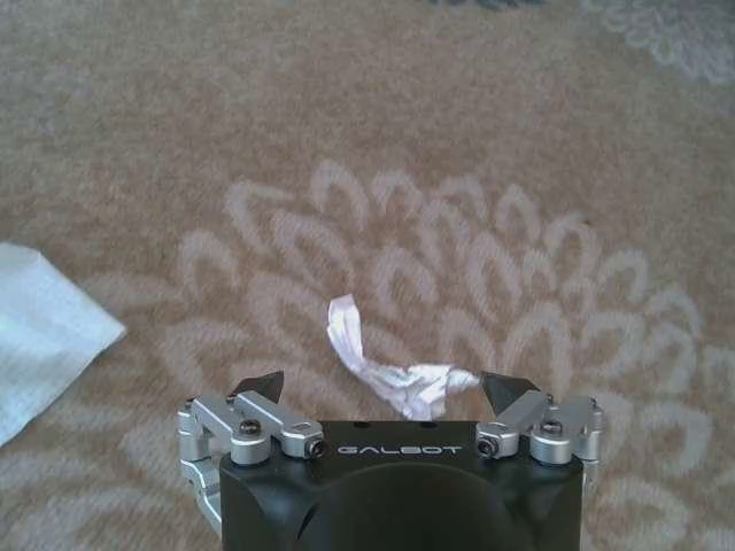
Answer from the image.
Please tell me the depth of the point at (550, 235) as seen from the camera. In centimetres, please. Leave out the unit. 32
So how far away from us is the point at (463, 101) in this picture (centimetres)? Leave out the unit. 37
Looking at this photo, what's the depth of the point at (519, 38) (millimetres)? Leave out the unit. 439
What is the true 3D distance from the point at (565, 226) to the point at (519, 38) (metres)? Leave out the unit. 0.23
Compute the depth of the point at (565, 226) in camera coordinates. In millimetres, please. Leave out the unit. 323
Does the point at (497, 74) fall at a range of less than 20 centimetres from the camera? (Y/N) N
